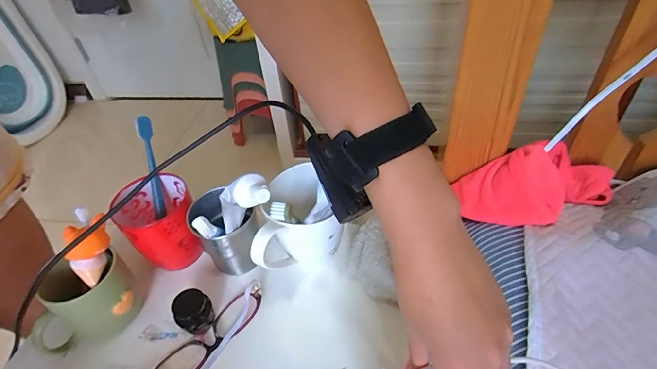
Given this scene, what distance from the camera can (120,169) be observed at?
5.643 ft

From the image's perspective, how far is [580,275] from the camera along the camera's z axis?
405mm

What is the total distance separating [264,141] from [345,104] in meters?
1.323

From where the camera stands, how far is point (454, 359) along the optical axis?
0.712 feet

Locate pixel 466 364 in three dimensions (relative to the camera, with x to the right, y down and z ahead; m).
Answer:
(0.080, 0.104, 0.213)

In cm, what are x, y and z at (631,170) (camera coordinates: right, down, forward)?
(43.8, -2.0, 53.5)

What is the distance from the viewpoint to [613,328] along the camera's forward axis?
37.9cm

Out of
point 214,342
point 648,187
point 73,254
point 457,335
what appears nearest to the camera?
point 457,335

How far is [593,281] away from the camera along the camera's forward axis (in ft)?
1.315

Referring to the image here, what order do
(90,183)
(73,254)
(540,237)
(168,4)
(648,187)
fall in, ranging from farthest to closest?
(90,183) → (168,4) → (648,187) → (540,237) → (73,254)

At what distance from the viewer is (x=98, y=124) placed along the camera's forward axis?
1.712 metres

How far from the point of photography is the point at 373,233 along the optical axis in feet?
1.339

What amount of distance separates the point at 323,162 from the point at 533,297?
0.943 feet

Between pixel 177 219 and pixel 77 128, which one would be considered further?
pixel 77 128

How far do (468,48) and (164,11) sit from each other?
1.422 meters

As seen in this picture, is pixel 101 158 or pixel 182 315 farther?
pixel 101 158

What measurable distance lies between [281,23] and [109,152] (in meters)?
1.795

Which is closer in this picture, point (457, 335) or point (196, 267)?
point (457, 335)

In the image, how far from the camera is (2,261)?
0.476m

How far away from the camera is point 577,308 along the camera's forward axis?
1.277 ft

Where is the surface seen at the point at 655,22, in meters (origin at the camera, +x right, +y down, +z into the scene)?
(0.385, -0.191, 0.435)

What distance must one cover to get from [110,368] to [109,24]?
61.59 inches

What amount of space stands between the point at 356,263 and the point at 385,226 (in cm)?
17.5
